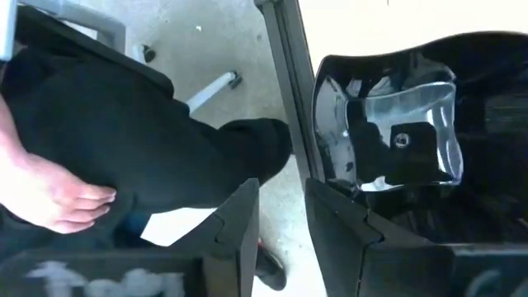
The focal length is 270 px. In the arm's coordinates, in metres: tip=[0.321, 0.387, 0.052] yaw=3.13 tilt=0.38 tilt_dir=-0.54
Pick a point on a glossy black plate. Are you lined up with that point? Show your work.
Glossy black plate: at (396, 124)
Where the gripper would land: (309, 165)
Gap right in the picture ≈ 0.042 m
Gap up in the picture ≈ 0.027 m
Picture right, in the arm's axes = (cos(yaw), sin(yaw)) = (cos(3.13), sin(3.13)) = (-1.000, 0.012)
Picture up, in the arm's axes = (-sin(yaw), cos(yaw)) = (-0.012, -1.000)
Move = gap right * picture right + gap up * picture up = 0.042 * (-1.000, 0.012) + 0.027 * (-0.012, -1.000) = (-0.042, -0.026) m
Goal = tip + move = (0.321, 0.387) + (-0.042, -0.026) = (0.279, 0.361) m
Length of the move = sqrt((-0.042)^2 + (-0.026)^2) = 0.049 m
Lined up (within 0.02 m)? 0.049 >= 0.02, so no
